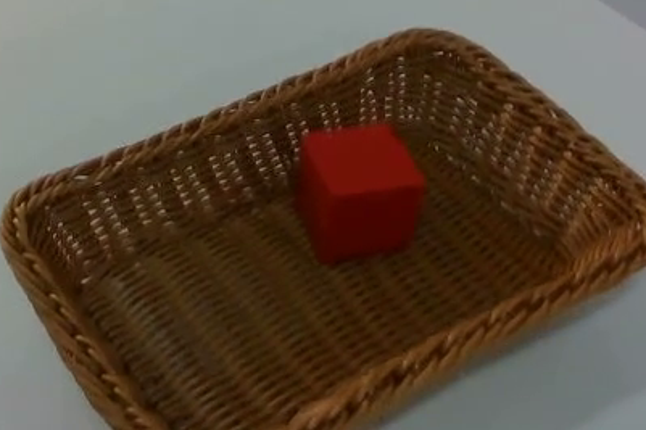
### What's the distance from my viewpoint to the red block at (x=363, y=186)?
~48.0 cm

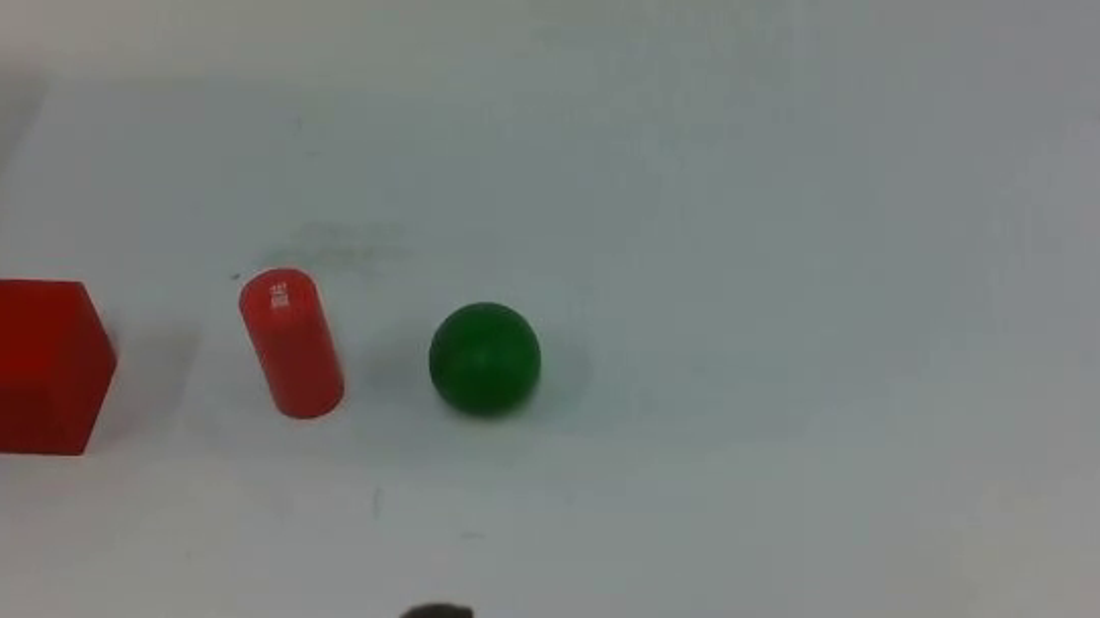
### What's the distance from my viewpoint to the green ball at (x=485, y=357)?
~46.0 cm

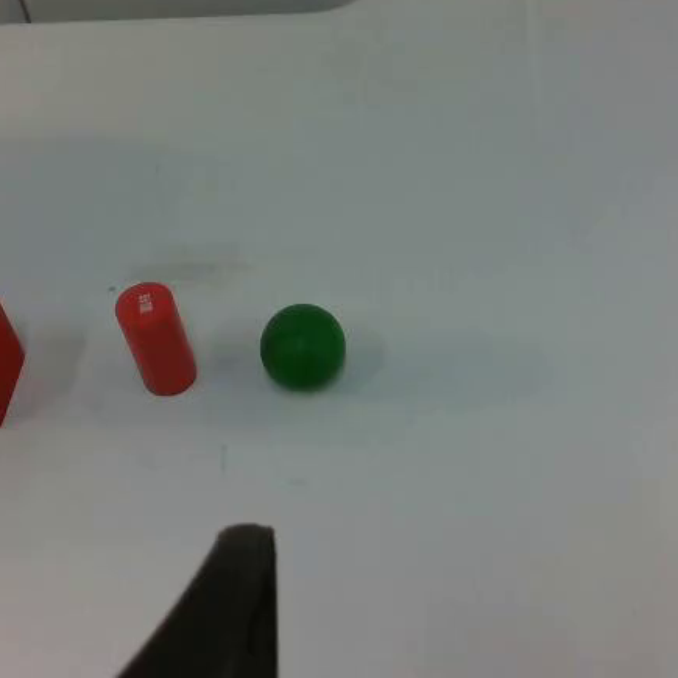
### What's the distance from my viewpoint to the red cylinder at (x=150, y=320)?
~45.1 cm

